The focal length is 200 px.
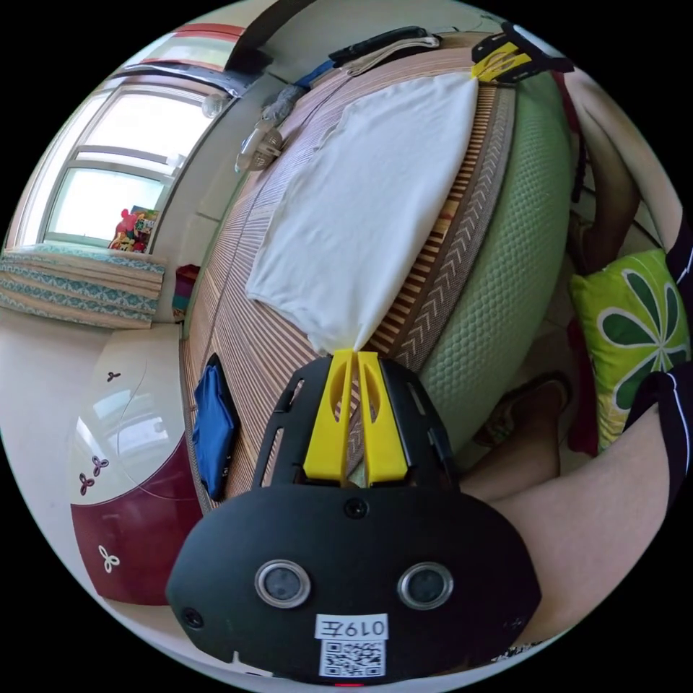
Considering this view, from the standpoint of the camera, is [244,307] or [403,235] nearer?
[403,235]

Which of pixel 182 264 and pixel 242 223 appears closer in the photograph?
pixel 242 223

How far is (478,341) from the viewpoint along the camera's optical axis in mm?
267

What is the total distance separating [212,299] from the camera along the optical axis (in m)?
1.33

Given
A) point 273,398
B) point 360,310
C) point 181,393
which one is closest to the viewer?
point 360,310

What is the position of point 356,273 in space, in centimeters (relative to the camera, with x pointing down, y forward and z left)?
(-14.8, 36.8, -1.0)

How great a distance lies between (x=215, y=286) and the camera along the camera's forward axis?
1326mm

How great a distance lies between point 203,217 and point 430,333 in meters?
3.31

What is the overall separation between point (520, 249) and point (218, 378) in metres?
1.16

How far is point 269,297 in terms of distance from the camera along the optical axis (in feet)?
1.72

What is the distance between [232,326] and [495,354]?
974mm

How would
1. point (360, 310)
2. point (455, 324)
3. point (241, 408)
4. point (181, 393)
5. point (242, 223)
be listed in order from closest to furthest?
1. point (455, 324)
2. point (360, 310)
3. point (241, 408)
4. point (242, 223)
5. point (181, 393)

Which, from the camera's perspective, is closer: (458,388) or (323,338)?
(458,388)

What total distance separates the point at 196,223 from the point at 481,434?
3702 millimetres

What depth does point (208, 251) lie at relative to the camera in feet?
6.76

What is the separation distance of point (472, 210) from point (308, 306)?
1.224 feet

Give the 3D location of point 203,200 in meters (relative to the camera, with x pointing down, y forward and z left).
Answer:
(-2.077, 1.858, 2.021)

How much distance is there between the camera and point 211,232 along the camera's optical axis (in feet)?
7.13

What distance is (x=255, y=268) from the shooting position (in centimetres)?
61.0

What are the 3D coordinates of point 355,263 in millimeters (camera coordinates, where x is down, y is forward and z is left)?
(-172, 374, -7)

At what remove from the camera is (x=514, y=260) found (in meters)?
0.24

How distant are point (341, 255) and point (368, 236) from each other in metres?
0.07

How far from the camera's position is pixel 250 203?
1.05m
